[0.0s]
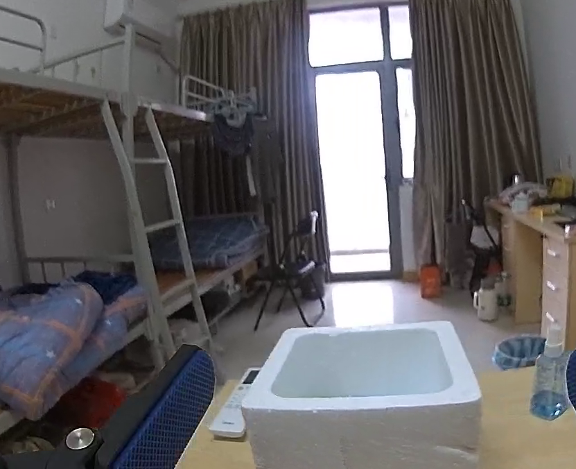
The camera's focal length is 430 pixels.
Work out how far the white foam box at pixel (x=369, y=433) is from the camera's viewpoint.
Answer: 0.9 feet
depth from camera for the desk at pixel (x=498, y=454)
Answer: 1.3 feet
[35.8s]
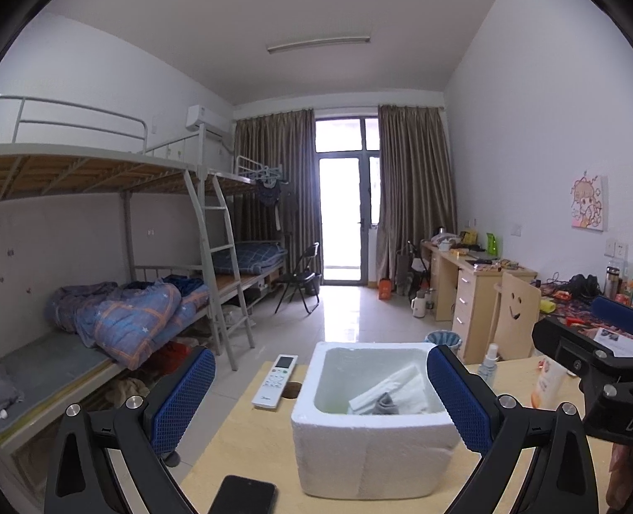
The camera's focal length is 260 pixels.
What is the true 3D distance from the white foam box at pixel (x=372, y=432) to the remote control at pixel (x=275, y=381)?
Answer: 1.1 feet
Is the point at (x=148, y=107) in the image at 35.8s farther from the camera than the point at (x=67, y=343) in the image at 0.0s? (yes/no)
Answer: yes
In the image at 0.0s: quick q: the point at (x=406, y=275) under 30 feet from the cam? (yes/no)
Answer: yes
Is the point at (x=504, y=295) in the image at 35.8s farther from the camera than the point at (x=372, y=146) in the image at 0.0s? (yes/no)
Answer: no
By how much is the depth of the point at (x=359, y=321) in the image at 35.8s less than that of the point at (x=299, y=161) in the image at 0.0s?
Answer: 4.1 feet
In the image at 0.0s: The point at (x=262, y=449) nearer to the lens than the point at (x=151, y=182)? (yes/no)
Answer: yes
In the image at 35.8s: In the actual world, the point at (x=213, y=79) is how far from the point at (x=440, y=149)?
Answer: 11.1 feet
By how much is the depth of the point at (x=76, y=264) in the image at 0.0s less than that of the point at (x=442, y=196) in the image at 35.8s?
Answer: 3.0 feet
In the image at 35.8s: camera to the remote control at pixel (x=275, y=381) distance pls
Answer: 1.6 feet
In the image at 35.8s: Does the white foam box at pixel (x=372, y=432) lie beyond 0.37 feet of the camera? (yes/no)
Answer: yes
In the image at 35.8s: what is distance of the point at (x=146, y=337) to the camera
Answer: 3.3 feet
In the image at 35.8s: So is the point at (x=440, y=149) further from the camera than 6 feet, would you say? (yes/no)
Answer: yes
